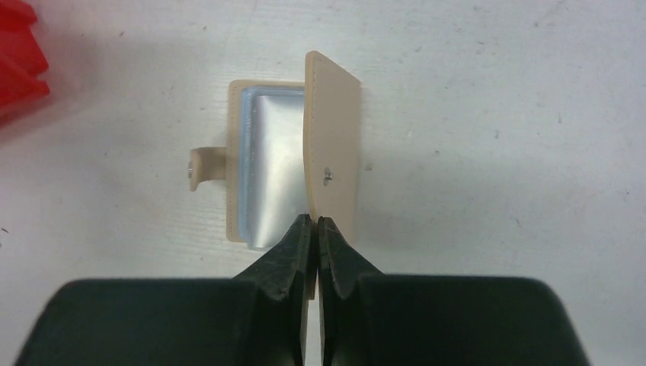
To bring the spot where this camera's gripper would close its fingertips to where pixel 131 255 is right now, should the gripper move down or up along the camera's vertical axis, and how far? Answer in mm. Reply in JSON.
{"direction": "down", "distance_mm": 32}

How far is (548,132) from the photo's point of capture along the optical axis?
0.663 feet

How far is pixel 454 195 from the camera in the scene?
0.689 ft

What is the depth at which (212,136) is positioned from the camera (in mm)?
215

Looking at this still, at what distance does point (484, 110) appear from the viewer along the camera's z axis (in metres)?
0.203

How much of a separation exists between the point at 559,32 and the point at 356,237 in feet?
0.572

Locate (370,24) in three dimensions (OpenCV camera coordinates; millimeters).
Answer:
(31, -96, 201)

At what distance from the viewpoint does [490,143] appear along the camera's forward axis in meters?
0.205

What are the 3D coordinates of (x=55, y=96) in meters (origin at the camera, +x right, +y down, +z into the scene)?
(-0.177, -0.057, 0.218)

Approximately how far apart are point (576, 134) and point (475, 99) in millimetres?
66

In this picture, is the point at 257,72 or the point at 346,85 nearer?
the point at 346,85

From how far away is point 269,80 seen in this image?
0.684 feet

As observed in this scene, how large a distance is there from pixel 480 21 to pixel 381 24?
5.9 centimetres

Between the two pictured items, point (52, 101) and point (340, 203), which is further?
point (52, 101)

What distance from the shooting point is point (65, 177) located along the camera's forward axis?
0.224m

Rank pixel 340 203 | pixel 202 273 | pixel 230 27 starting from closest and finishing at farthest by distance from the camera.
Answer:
pixel 340 203 < pixel 230 27 < pixel 202 273

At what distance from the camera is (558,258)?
0.691 ft

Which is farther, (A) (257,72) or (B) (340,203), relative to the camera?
(A) (257,72)

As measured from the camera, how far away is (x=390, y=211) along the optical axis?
0.214 metres

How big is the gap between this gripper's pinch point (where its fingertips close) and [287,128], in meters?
0.080

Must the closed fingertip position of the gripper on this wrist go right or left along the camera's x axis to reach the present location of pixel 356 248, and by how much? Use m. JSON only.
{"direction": "right", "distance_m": 0.026}

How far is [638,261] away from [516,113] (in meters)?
0.123

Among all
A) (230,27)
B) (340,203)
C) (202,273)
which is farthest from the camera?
(202,273)

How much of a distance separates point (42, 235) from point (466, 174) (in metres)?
0.293

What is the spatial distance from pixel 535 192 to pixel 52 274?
0.335 metres

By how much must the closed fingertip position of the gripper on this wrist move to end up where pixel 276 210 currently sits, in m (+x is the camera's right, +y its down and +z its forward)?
(-0.025, 0.000, 0.066)

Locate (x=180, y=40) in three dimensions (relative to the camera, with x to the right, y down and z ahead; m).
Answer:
(-0.089, -0.091, 0.209)
